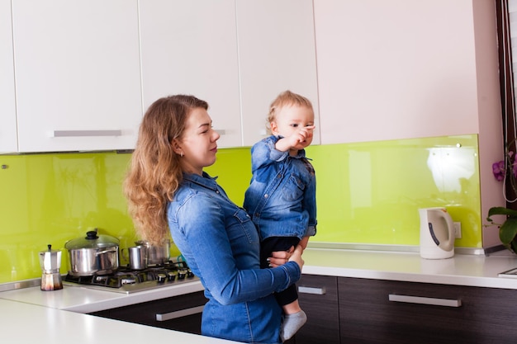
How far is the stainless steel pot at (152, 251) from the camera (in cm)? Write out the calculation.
Opposite edges: (135, 243), (170, 243)
Physical size ≈ 16.1 cm
Size in the image = 170 - 135 = 35 px
Focal length ≈ 680 px
Distance from the camera = focal length × physical size / size in the image = 680 × 16.1 / 35 = 312.8 cm
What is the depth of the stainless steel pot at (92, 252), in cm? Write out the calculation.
Opposite edges: (64, 247), (119, 247)
Physical size ≈ 22.8 cm
Size in the image = 119 - 64 = 55 px
Distance from the camera = focal length × physical size / size in the image = 680 × 22.8 / 55 = 281.9 cm
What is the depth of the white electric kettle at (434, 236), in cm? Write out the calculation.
Opposite edges: (436, 207), (436, 259)
Physical size ≈ 22.3 cm
Size in the image = 259 - 207 = 52 px
Distance from the camera = focal length × physical size / size in the image = 680 × 22.3 / 52 = 291.6 cm
